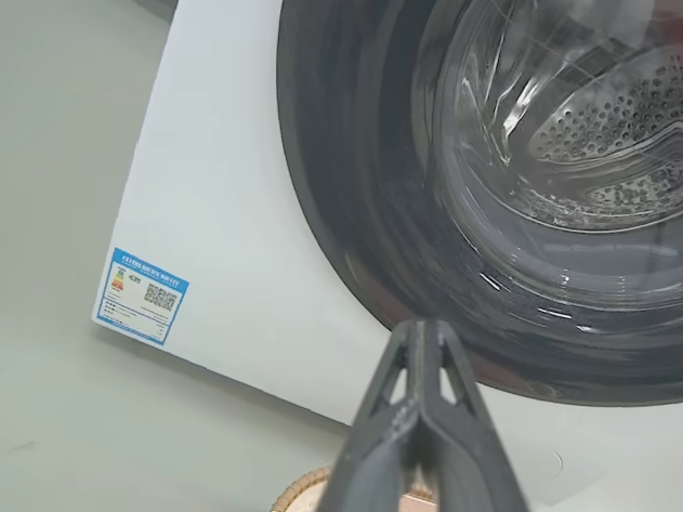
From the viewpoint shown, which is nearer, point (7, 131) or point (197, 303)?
point (197, 303)

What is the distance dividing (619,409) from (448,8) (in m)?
0.431

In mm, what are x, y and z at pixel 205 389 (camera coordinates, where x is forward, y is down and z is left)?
(599, 150, 150)

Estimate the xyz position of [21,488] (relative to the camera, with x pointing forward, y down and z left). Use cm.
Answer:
(45.1, 19.5, 26.8)

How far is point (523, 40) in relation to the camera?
0.375 m

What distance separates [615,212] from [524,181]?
0.090 m

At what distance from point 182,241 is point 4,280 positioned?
0.207m

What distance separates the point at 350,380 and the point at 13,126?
52.0 centimetres

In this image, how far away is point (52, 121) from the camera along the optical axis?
0.749 metres

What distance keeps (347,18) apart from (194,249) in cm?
26.2

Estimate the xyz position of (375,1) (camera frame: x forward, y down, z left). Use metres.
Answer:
(0.333, -0.152, -0.022)

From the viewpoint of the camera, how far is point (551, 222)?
44.7 centimetres

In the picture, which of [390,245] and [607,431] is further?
[607,431]

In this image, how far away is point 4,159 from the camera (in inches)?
26.45

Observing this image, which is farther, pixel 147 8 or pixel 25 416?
pixel 147 8

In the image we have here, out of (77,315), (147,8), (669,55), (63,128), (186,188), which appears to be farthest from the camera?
(147,8)

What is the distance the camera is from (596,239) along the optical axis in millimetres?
446

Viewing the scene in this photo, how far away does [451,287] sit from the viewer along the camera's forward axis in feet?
1.447

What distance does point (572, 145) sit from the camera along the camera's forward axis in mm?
422

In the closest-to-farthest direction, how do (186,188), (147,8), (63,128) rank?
(186,188)
(63,128)
(147,8)

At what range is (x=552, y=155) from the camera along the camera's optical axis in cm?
42.9

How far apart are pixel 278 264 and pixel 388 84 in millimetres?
199

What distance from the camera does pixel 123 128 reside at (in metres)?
0.810
